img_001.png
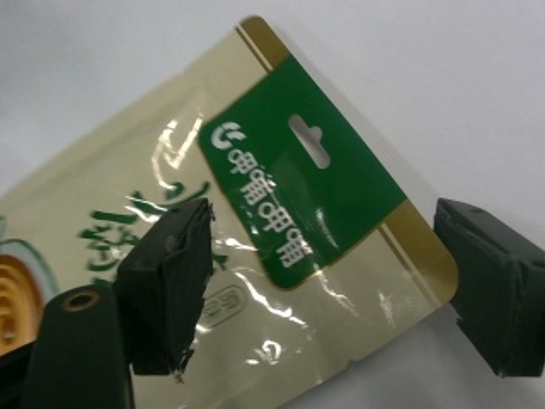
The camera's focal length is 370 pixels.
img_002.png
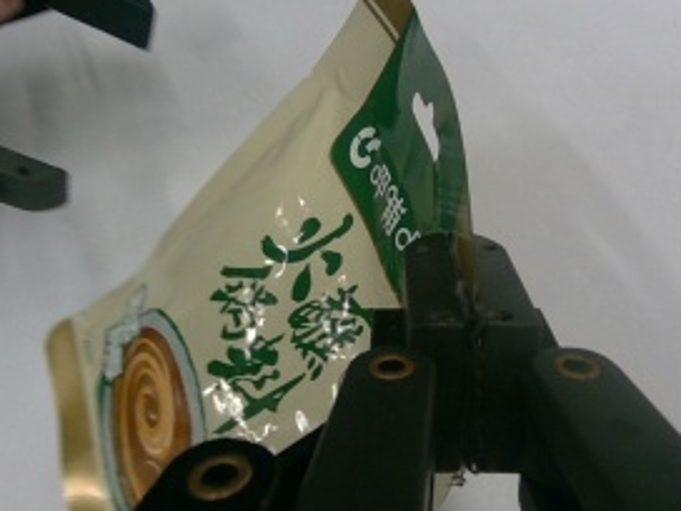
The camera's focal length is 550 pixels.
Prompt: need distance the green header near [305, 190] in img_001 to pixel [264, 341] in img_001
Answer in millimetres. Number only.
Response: 48

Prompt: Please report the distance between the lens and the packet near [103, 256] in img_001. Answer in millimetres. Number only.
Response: 129

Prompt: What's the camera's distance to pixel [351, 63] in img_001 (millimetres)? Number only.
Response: 142

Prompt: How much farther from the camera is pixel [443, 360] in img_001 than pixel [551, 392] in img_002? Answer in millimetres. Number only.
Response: 39

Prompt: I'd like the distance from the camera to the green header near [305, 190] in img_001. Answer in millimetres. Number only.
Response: 119

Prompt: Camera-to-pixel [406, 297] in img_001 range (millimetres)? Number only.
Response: 98

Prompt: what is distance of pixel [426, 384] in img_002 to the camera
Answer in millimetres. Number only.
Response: 69

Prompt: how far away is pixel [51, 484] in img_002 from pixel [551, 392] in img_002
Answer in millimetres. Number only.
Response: 187

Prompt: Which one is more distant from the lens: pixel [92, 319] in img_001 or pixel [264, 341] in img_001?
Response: pixel [264, 341] in img_001

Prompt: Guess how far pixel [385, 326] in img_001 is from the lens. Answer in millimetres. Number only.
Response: 98

